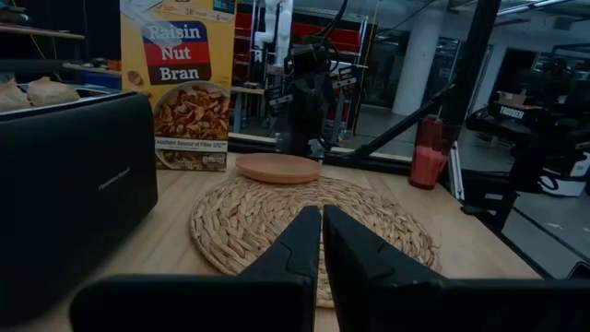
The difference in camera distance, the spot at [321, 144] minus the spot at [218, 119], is 16 cm.
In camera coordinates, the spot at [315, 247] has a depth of 7 cm.
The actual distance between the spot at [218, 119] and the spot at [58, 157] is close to 35 cm.
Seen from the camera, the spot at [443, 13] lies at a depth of 494 cm.
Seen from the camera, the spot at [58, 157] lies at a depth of 25 cm.
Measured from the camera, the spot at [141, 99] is 37 cm away.
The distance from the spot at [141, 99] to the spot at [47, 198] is 16 cm.
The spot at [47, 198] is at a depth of 24 cm.
